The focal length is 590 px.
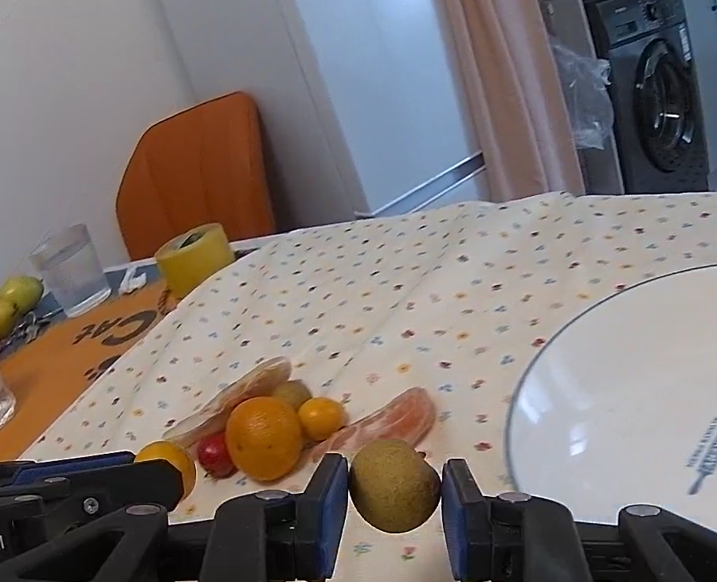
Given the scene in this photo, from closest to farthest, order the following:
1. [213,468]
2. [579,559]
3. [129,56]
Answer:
[579,559] < [213,468] < [129,56]

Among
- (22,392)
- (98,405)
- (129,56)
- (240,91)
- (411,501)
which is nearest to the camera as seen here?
(411,501)

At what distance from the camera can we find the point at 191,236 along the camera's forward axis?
64.2 centimetres

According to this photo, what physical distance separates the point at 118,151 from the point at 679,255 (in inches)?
50.86

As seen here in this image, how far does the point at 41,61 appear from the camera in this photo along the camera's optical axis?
1.171 m

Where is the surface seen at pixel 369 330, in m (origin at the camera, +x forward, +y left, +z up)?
(0.413, -0.007, -0.027)

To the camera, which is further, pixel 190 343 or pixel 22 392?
pixel 22 392

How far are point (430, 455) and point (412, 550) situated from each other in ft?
0.195

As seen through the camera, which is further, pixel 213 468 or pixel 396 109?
pixel 396 109

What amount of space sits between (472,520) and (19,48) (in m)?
1.446

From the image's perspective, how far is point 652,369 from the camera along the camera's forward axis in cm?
25.6

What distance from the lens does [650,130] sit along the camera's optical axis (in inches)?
62.87

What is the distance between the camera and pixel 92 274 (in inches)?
28.19

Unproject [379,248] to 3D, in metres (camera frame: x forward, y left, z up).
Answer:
(0.538, -0.019, 0.038)

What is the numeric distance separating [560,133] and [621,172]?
40.7 centimetres

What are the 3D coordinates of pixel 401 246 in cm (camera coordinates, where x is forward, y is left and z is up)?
(52.6, -3.8, 4.0)

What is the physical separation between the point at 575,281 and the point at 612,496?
191 millimetres

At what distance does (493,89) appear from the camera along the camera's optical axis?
1193mm

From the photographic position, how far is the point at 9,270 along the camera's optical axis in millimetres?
1201

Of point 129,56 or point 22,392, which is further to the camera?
point 129,56

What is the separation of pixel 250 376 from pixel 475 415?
5.28 inches

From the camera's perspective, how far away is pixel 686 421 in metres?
0.230

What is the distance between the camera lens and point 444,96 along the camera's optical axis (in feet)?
3.846
